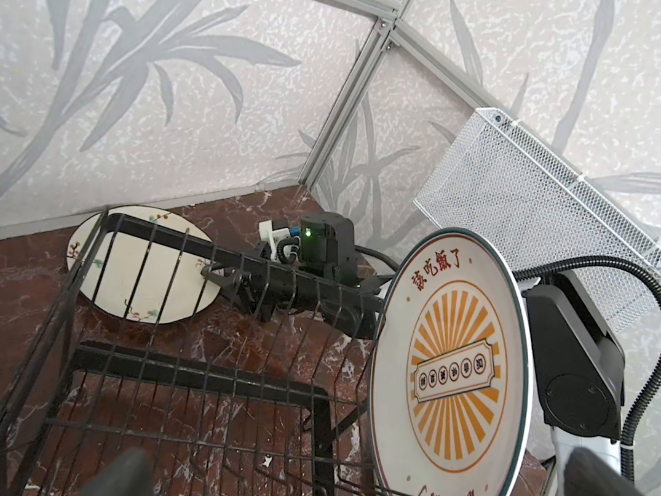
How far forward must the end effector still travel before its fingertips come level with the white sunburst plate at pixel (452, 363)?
0.168m
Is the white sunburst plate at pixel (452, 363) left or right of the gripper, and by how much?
0.070m right
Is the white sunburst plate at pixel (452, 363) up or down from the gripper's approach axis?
down
